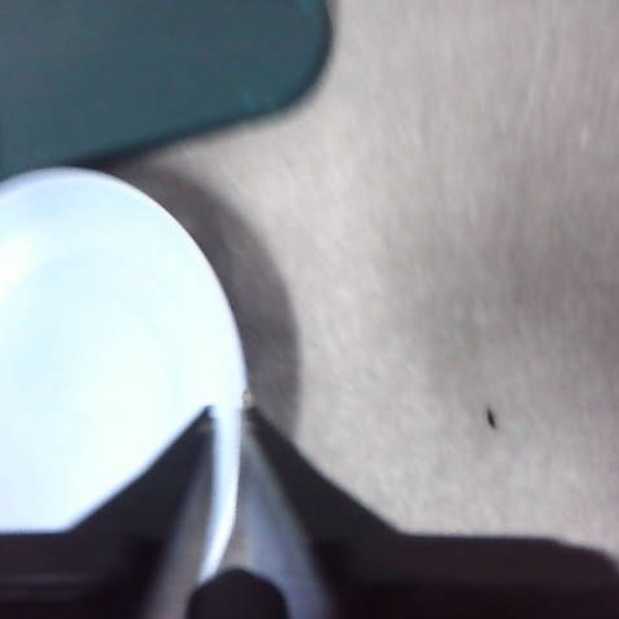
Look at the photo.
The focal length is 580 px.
What left-right shift would put the TCP in line with the pale blue plate @ 36,373, in centimeters? Roughly is fine. Don't use digits.
left by eight centimetres
